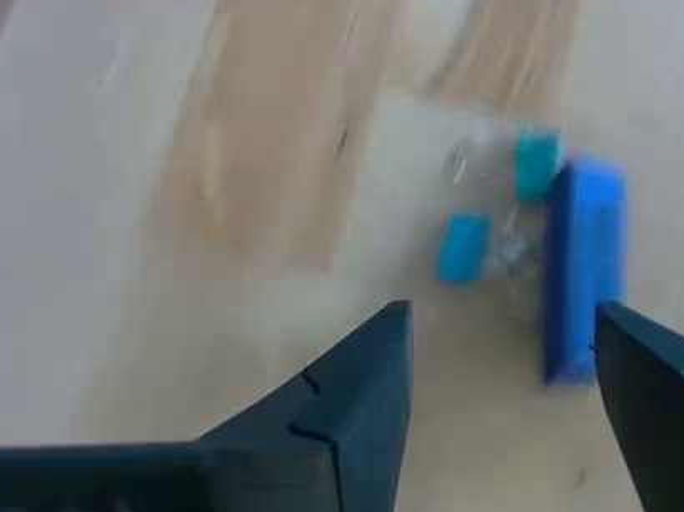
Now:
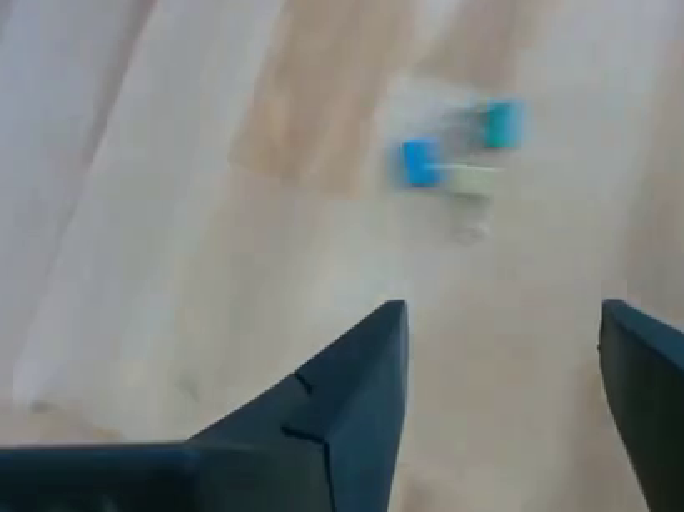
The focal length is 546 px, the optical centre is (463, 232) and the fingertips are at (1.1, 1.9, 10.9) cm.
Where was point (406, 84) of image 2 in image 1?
[401, 106]
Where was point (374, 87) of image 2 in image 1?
[353, 110]
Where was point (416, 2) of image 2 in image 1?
[406, 4]
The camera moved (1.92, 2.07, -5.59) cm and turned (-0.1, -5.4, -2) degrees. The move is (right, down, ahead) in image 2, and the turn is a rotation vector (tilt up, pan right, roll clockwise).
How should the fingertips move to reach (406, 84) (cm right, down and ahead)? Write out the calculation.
In image 1: (401, 106)
Lens distortion: small
Without the rotation = (401, 106) rotated by (0.1, 5.4, 2) degrees = (457, 105)
Disparity in x = 457 - 406 = 51 px
Pixels from centre = 457 - 463 = -6 px
Depth = (focal length * move right - pixels from centre * move ahead) / disparity = (546 * 1.92 - (-6) * (-5.59)) / 51 = (1048.32 - 33.54) / 51 = 1014.78 / 51 = 19.9 cm
Right of the camera = (x - centre x) * depth / focal length = (406 - 463) * 19.9 / 546 = -2.1 cm
Down from the camera = (y - centre y) * depth / focal length = (84 - 232) * 19.9 / 546 = -5.4 cm
From the fingertips = (right, down, depth) - fingertips = (-2.1, -5.4, 19.9) - (1.1, 1.9, 10.9) = (-3.2, -7.3, 9.0) cm
Between the fingers? no
